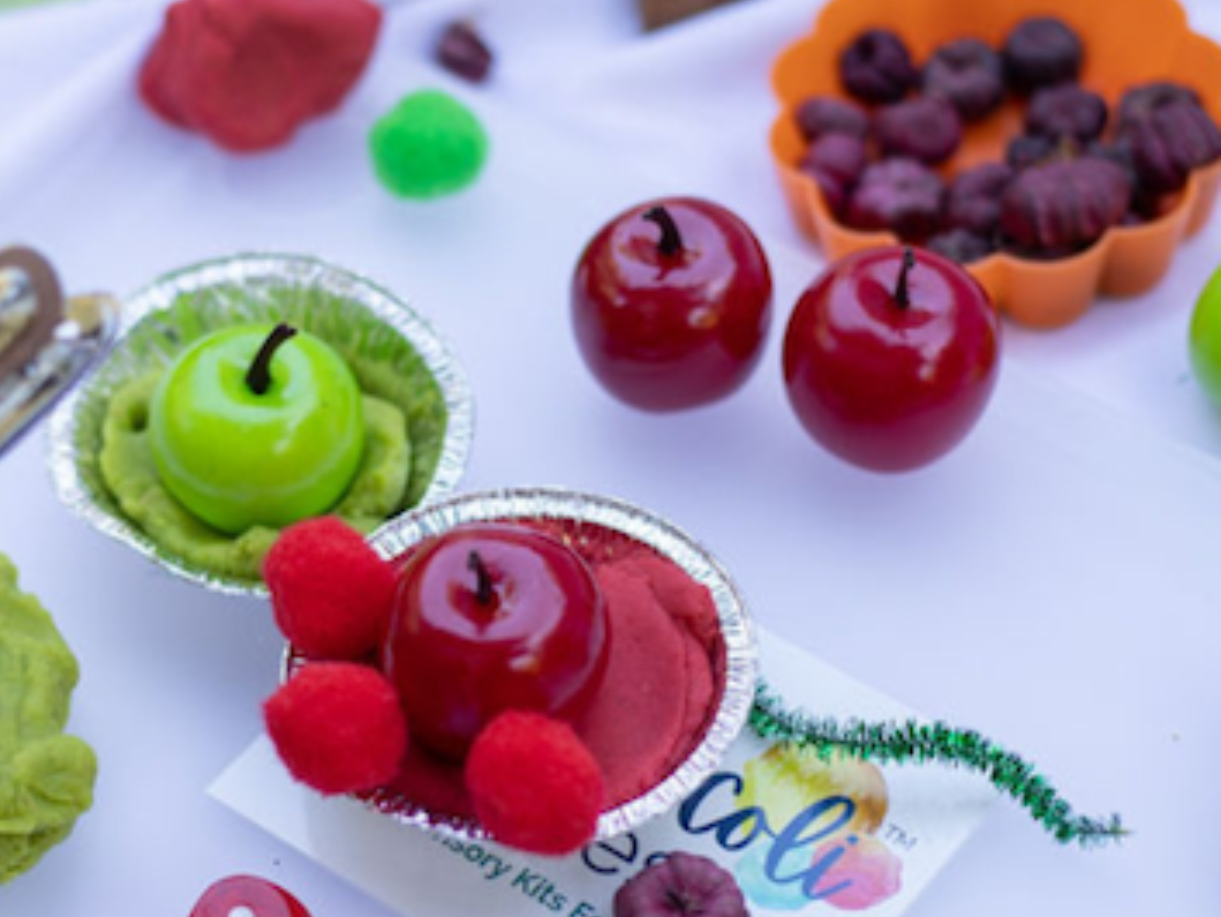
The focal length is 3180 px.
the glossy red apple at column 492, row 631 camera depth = 43.8 cm.
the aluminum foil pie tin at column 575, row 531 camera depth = 47.9 cm.
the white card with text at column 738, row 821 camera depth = 45.9 cm.
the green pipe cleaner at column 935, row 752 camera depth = 45.4 cm.
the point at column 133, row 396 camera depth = 50.8 cm.
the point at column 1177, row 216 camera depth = 51.2 cm.
